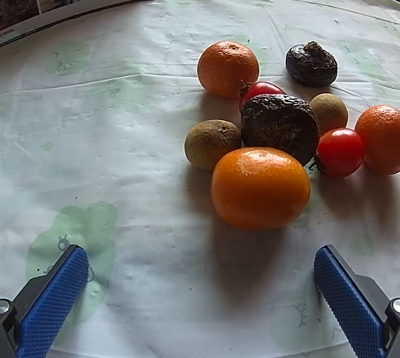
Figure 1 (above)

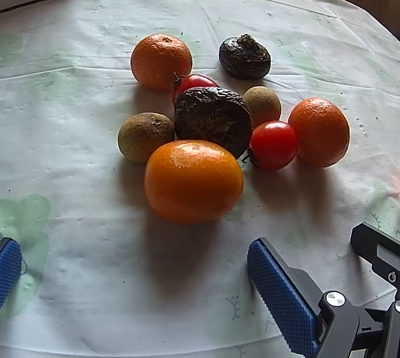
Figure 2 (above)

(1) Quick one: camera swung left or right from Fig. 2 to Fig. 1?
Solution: left
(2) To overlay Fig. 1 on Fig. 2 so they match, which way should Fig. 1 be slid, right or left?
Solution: left
